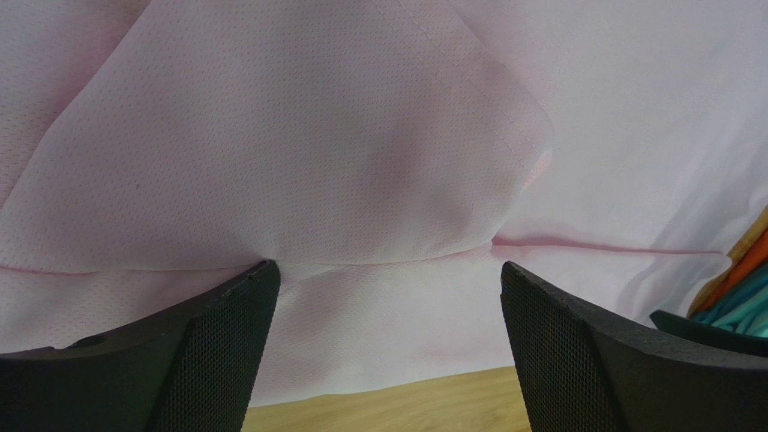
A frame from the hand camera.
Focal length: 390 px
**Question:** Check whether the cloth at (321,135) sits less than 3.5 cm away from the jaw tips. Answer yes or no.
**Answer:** No.

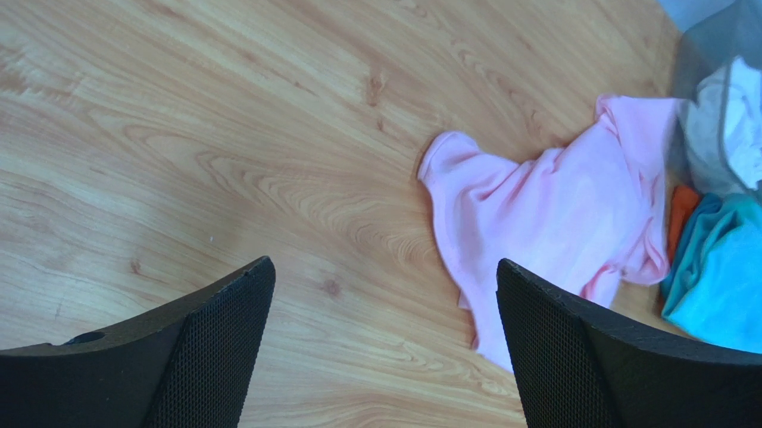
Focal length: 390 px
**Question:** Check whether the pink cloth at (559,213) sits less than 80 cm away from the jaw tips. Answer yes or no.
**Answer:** Yes.

